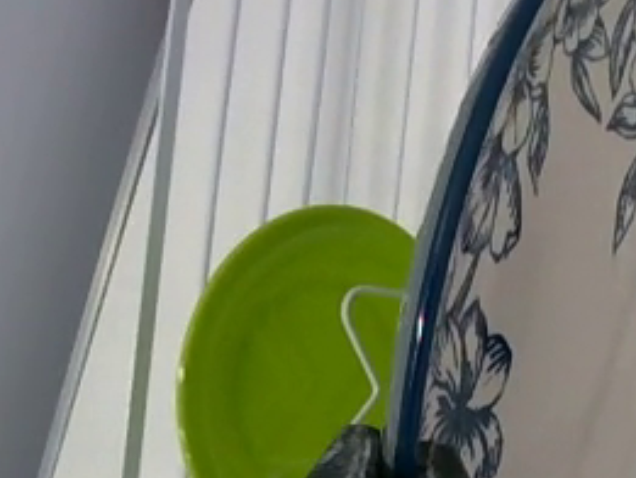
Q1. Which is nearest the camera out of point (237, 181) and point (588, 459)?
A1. Point (588, 459)

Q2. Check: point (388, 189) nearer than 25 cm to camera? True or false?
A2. False

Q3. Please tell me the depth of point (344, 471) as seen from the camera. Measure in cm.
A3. Roughly 12.2 cm

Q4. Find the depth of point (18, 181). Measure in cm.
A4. Roughly 56.8 cm

